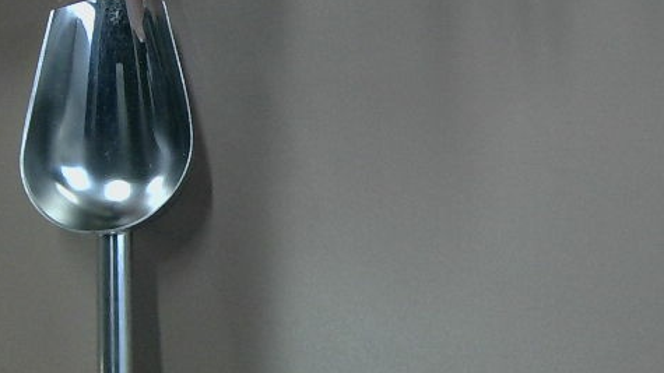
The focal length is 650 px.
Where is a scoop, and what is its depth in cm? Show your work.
Position in the image: (108, 137)
Edges: (23, 181), (157, 211)
Size in the image = sqrt((157 - 23)**2 + (211 - 181)**2) = 137 px
True size ~ 7.5 cm
Depth = focal length * true size / size in the image = 650 * 7.5 / 137 = 35.6 cm
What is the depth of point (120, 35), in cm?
38.7
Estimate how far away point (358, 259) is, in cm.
39.6
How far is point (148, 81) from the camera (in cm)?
38.3
